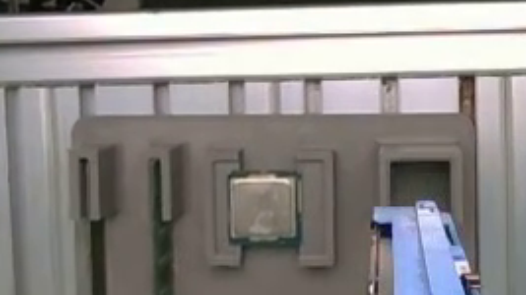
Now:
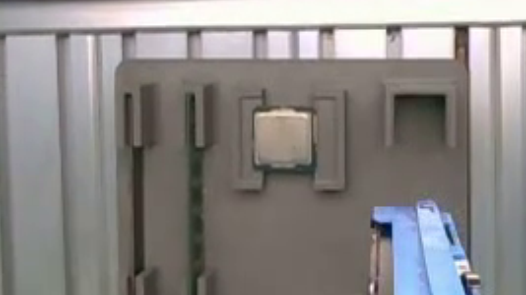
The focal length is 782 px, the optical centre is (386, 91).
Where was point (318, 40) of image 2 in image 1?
[303, 92]
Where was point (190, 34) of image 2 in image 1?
[156, 86]
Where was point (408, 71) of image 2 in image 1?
[406, 130]
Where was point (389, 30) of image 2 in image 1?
[383, 80]
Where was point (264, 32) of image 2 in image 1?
[242, 83]
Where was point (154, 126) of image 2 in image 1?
[116, 194]
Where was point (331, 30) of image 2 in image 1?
[318, 80]
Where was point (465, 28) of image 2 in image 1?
[471, 77]
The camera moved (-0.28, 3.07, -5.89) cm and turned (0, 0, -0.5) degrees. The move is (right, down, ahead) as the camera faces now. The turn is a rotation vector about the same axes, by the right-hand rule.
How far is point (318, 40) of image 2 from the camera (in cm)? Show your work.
In image 1: (303, 92)
Lens distortion: small
With the camera's turn undone = (303, 92) rotated by (0, 0, 0.5) degrees = (303, 91)
Parallax in y = 91 - 40 = 51 px
Pixels from centre = 91 - 91 = 0 px
Depth = (focal length * move down - pixels from centre * move ahead) / parallax = (782 * 3.07 - 0 * (-5.89)) / 51 = (2400.74 - 0) / 51 = 2400.74 / 51 = 47.1 cm
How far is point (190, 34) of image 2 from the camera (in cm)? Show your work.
In image 1: (156, 86)
Lens distortion: small
With the camera's turn undone = (156, 86) rotated by (0, 0, 0.5) degrees = (156, 84)
Parallax in y = 84 - 34 = 50 px
Pixels from centre = 84 - 91 = -7 px
Depth = (focal length * move down - pixels from centre * move ahead) / parallax = (782 * 3.07 - (-7) * (-5.89)) / 50 = (2400.74 - 41.23) / 50 = 2359.51 / 50 = 47.2 cm
